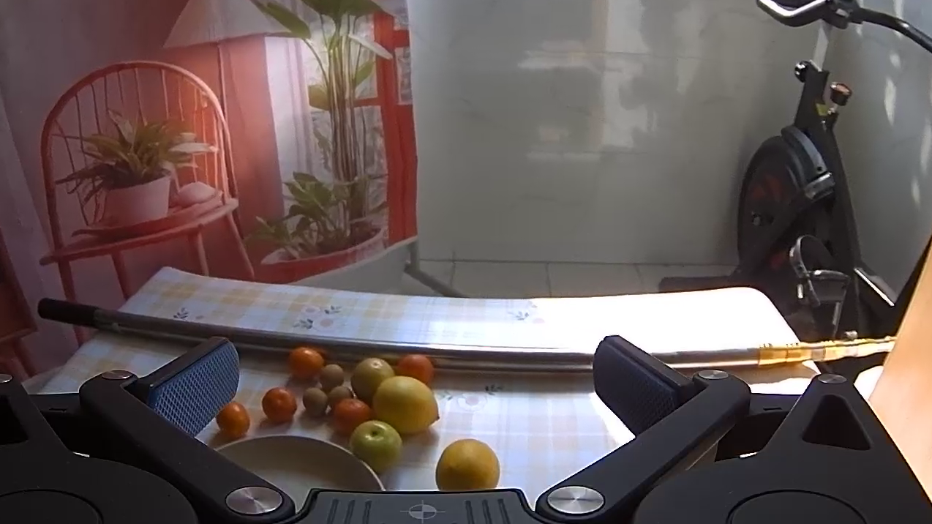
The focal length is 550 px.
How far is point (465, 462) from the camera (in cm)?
41.0
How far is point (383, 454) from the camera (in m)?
0.45
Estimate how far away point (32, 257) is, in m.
0.92
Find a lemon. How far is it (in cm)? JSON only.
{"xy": [467, 465], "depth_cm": 40.9}
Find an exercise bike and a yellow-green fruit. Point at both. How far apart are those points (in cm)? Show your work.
Exercise bike: pixel (825, 257), depth ≈ 80.1 cm
Yellow-green fruit: pixel (402, 402), depth ≈ 49.0 cm
Offset in the image plane ≈ 77.5 cm
Depth offset = 80.1 - 49.0 = 31.1 cm
Straight-line distance = √(offset in the image plane² + depth offset²) = √(77.5² + 31.1²) = 83.5 cm
